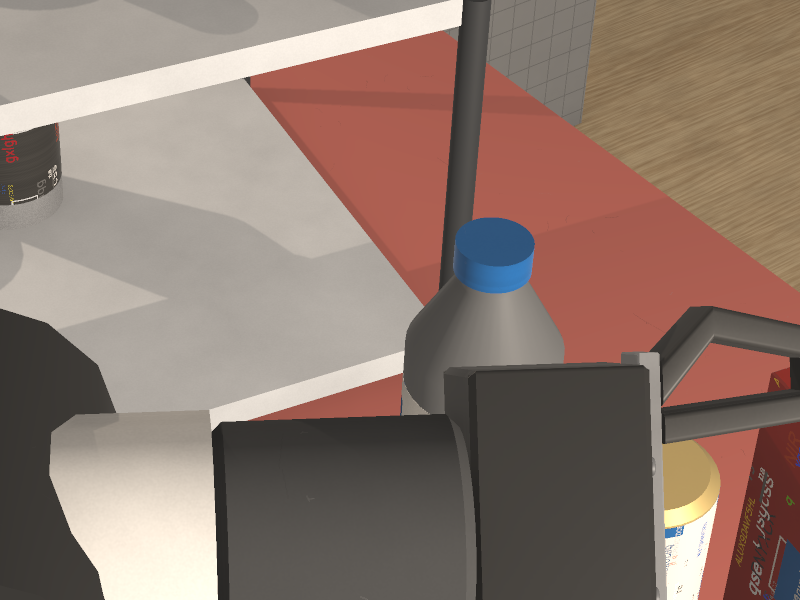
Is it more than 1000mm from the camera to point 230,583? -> no
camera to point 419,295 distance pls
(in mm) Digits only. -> 1031
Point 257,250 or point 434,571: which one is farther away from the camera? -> point 257,250
